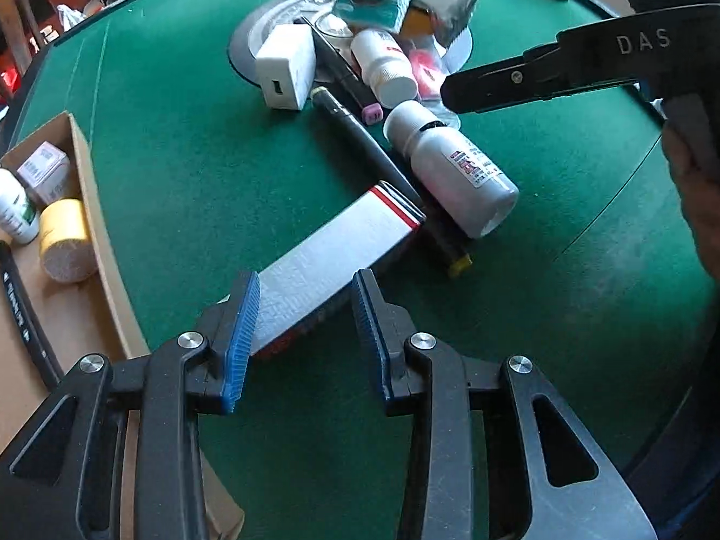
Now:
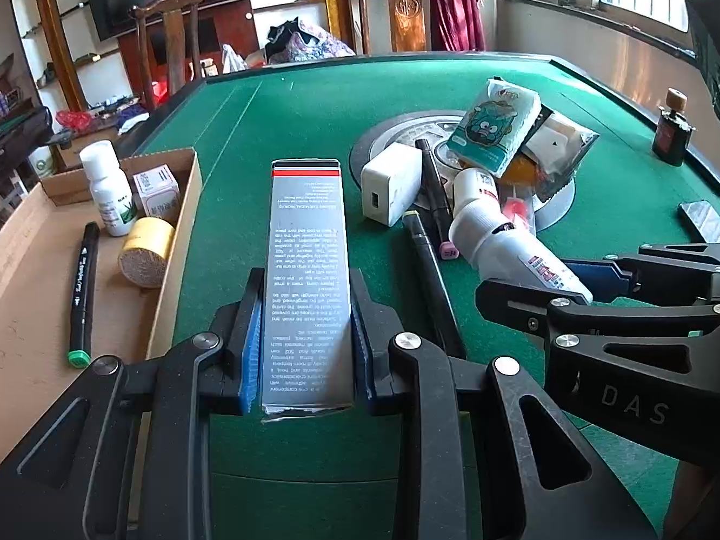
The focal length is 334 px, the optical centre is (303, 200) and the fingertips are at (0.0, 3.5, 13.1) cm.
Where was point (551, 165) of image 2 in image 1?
[446, 12]
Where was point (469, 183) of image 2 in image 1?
[371, 44]
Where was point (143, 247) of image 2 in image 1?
[60, 239]
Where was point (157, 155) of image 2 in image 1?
[32, 136]
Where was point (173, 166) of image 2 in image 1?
[53, 139]
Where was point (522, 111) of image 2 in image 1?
out of view
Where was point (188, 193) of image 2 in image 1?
[80, 159]
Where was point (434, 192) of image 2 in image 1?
[334, 63]
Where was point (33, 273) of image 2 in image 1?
out of view
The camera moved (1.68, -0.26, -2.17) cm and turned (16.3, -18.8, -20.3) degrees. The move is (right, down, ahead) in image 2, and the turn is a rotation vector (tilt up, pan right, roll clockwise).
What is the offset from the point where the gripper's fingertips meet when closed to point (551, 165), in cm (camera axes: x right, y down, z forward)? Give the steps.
Same point in image 1: (446, 12)
Lens distortion: too large to triangulate
Depth: about 20.0 cm
Right of the camera: about 18.7 cm
Down from the camera: about -2.6 cm
From the fingertips = (right, down, depth) - fingertips = (18.7, -2.6, 20.0) - (0.0, 3.5, 13.1) = (18.7, -6.1, 6.9) cm
Would the fingertips close on that exact spot? no
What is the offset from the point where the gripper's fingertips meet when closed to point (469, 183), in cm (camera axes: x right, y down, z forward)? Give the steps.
Same point in image 1: (371, 44)
Lens distortion: too large to triangulate
Depth: about 20.9 cm
Right of the camera: about 11.4 cm
Down from the camera: about -1.2 cm
From the fingertips = (right, down, depth) - fingertips = (11.4, -1.2, 20.9) - (0.0, 3.5, 13.1) = (11.4, -4.7, 7.8) cm
Would the fingertips close on that exact spot? no
